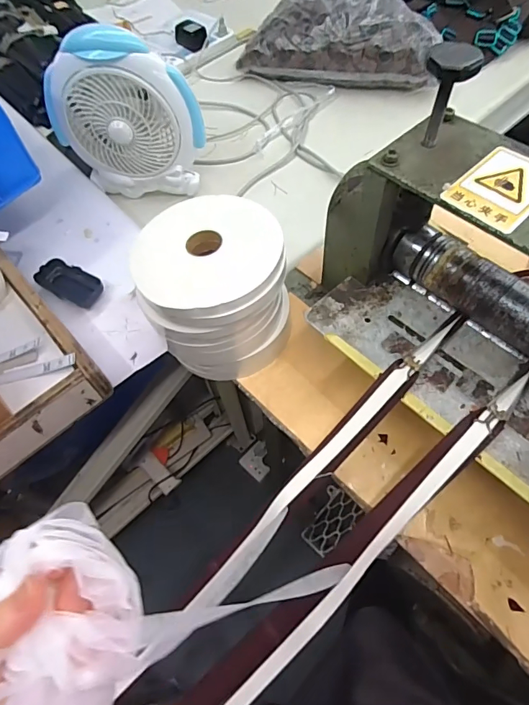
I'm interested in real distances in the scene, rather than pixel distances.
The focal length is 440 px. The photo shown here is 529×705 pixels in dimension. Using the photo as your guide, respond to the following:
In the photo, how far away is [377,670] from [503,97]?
3.712ft

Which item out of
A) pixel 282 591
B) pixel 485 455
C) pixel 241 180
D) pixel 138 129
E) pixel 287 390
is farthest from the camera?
pixel 241 180

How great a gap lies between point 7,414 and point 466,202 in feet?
1.726

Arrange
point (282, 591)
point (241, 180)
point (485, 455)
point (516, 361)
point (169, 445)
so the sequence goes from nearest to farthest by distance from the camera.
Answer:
point (282, 591) → point (485, 455) → point (516, 361) → point (241, 180) → point (169, 445)

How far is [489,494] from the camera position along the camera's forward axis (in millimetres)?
476

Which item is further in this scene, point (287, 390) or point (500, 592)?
point (287, 390)

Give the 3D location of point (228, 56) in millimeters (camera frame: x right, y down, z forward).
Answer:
(-85, -689, 1016)

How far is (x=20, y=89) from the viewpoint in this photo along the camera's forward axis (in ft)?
3.197

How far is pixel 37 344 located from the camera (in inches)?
22.15

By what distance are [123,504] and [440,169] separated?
38.13 inches

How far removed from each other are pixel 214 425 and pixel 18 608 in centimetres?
94.3

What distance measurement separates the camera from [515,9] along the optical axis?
3.275 feet

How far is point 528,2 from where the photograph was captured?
40.45 inches

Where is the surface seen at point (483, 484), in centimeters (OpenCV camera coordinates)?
(24.1, 14.6, 48.0)

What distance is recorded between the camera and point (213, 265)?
1.501 ft

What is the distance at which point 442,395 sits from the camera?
1.442 feet

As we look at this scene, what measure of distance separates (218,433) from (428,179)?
0.878 metres

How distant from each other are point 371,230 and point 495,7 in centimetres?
95.6

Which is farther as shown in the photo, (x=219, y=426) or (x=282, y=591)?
(x=219, y=426)

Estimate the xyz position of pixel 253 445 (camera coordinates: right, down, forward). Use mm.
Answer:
(-34, 273, 1285)

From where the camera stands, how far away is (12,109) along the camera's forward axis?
94.9 cm

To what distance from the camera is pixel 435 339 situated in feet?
1.530

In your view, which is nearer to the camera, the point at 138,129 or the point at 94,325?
the point at 94,325
